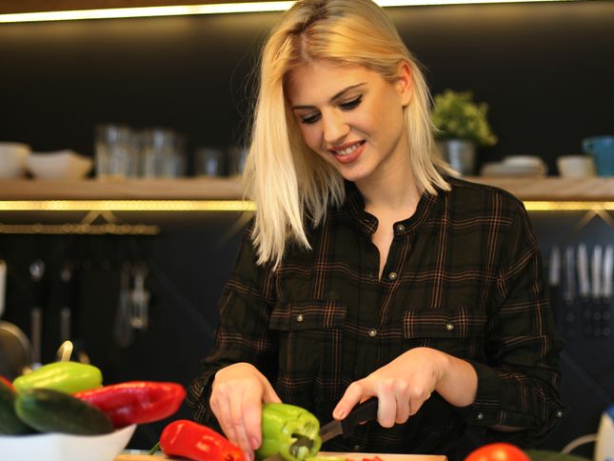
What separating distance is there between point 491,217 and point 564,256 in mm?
1443

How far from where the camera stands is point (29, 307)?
3548 mm

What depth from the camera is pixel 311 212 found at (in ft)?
6.14

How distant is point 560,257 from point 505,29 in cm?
82

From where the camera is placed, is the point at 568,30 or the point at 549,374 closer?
the point at 549,374

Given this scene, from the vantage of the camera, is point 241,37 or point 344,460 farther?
point 241,37

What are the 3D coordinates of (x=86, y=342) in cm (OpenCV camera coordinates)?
(-83, 42, 347)

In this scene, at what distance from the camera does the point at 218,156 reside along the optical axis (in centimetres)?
313

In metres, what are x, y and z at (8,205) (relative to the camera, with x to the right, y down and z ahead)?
(-1.14, -0.10, 3.54)

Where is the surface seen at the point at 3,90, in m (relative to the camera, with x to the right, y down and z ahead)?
(-1.19, -0.55, 3.64)

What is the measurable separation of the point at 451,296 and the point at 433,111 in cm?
141

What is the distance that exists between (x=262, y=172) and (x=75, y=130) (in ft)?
6.41

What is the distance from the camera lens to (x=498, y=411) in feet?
5.15

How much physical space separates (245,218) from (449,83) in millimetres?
875

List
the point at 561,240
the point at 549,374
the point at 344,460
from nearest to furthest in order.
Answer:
the point at 344,460, the point at 549,374, the point at 561,240

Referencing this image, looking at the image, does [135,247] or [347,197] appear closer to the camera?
[347,197]

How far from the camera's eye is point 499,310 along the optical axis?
1.70 m

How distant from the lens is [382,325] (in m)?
1.71

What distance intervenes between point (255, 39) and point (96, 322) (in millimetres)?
1209

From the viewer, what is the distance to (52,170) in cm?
324

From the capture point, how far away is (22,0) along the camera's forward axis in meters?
3.33

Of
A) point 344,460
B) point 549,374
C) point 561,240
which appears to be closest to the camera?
point 344,460

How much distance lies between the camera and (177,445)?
1.39 meters
